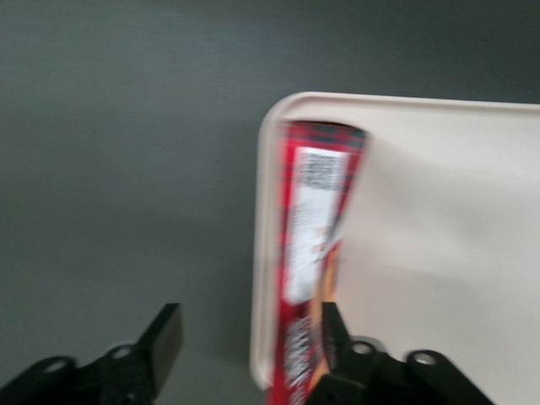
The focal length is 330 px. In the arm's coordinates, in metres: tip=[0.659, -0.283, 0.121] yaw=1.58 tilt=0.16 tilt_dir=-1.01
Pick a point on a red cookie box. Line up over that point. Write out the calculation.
Red cookie box: at (308, 253)
Spot straight below the gripper: (274, 237)
Gap right in the image ≈ 0.029 m
Gap up in the image ≈ 0.033 m (as if seen from straight overhead; perspective puts the point's pixel below the landing spot)
Image right, in the arm's axes = (cos(yaw), sin(yaw)) = (cos(1.58), sin(1.58)) = (-0.009, 1.000)
Image up, in the arm's axes = (-sin(yaw), cos(yaw)) = (-1.000, -0.009)
Move = gap right × image right + gap up × image up = 0.029 × (-0.009, 1.000) + 0.033 × (-1.000, -0.009) = (-0.033, 0.029) m
Target = tip + move = (0.659, -0.283) + (-0.033, 0.029) = (0.626, -0.254) m
Length of the move = √((-0.033)² + 0.029²) = 0.044 m
Lined up before the move (within 0.02 m)? 0.044 ≥ 0.02, so no
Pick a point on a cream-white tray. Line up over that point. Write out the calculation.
Cream-white tray: at (439, 253)
Spot straight below the gripper: (274, 237)
Gap right in the image ≈ 0.130 m
Gap up in the image ≈ -0.008 m
Image right, in the arm's axes = (cos(yaw), sin(yaw)) = (cos(1.58), sin(1.58)) = (-0.009, 1.000)
Image up, in the arm's axes = (-sin(yaw), cos(yaw)) = (-1.000, -0.009)
Move = gap right × image right + gap up × image up = 0.130 × (-0.009, 1.000) + (-0.008) × (-1.000, -0.009) = (0.007, 0.130) m
Target = tip + move = (0.659, -0.283) + (0.007, 0.130) = (0.666, -0.153) m
Length of the move = √(0.007² + 0.130²) = 0.130 m
Lined up before the move (within 0.02 m)? 0.130 ≥ 0.02, so no
